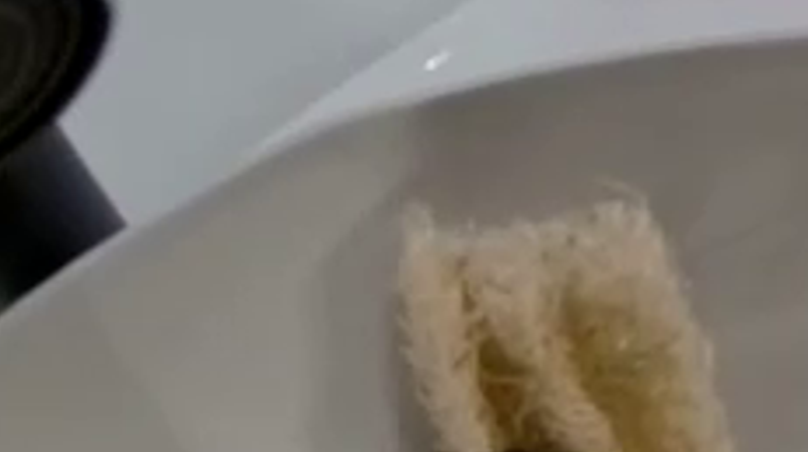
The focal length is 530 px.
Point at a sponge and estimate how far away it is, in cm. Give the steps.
Location: (561, 341)
Edges: (426, 416), (704, 333)
Apparent span = √((704 − 426)² + (416 − 333)²) = 290 px
Actual span ≈ 6.3 cm
Depth = focal length × actual span / apparent span = 530 × 6.3 / 290 = 11.5 cm
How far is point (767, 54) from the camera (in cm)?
8.9
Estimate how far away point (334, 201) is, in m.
0.11
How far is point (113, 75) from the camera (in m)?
0.18
